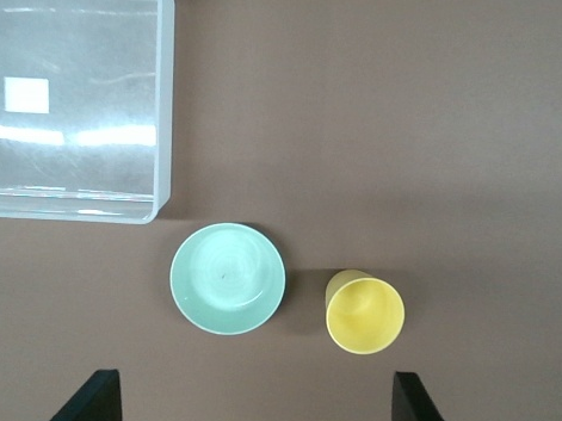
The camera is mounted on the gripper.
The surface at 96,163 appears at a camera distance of 0.505 m.
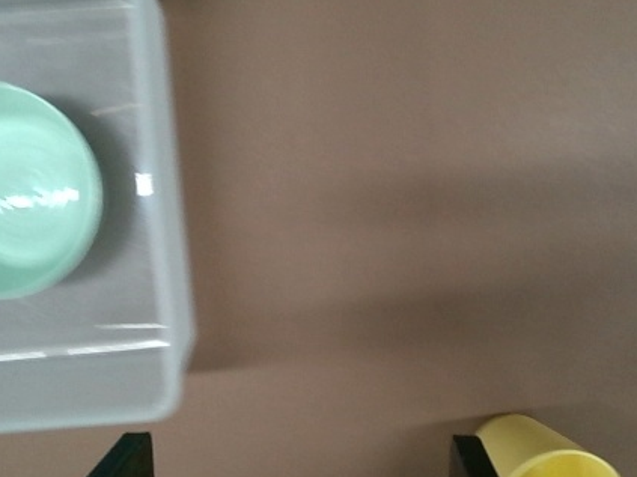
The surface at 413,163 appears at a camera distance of 0.375 m.
